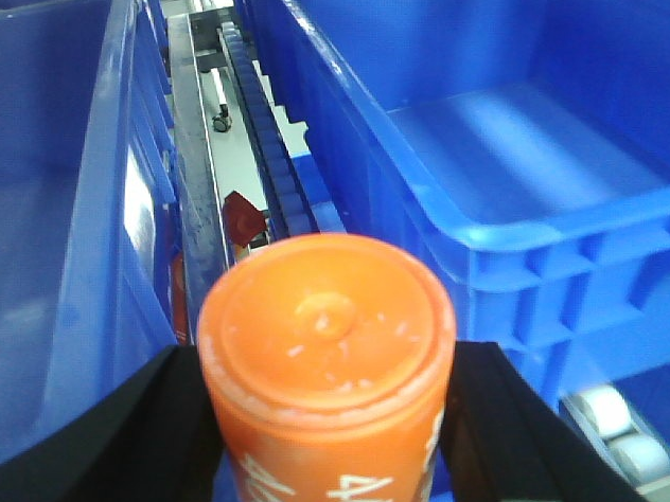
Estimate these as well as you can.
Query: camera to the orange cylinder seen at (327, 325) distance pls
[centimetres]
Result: 9 centimeters
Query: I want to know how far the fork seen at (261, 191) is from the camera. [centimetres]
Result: not visible
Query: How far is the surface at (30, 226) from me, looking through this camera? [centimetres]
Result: 51 centimeters
